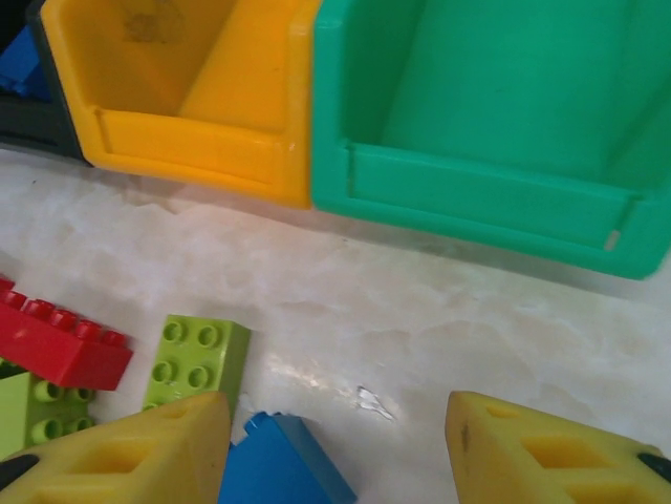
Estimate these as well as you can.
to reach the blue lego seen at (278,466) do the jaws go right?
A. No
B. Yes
A
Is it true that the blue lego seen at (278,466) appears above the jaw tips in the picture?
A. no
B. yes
A
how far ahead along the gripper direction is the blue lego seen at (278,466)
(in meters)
0.021 m
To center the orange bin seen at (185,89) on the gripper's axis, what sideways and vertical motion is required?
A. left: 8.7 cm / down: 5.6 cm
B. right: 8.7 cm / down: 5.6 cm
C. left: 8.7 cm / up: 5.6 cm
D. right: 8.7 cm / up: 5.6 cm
C
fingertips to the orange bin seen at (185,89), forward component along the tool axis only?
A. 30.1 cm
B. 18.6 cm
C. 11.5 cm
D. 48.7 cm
B
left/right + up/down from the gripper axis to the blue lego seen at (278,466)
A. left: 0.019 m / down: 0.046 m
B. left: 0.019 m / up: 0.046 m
A
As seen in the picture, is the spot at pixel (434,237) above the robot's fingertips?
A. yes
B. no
A
